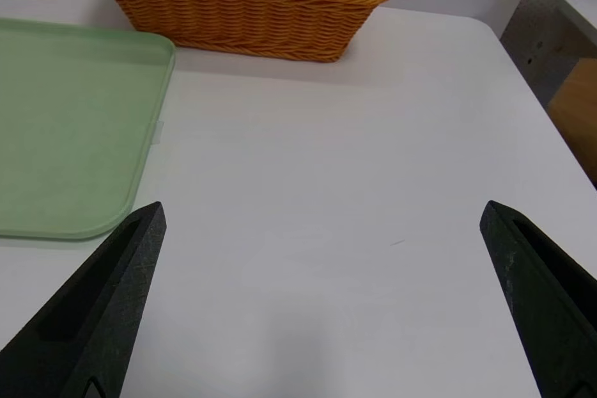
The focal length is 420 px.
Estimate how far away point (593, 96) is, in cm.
186.0
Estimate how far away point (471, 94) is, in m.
0.454
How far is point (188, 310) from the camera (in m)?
0.258
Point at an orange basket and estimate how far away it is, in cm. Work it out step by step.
Pixel: (292, 29)
Edges: (141, 31), (356, 31)
Apparent span = 356 − 141 = 215 px
Actual span ≈ 22.3 cm
Distance = focal length × actual span / apparent span = 420 × 22.3 / 215 = 43.6 cm
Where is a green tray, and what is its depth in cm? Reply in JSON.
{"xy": [16, 101], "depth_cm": 35.9}
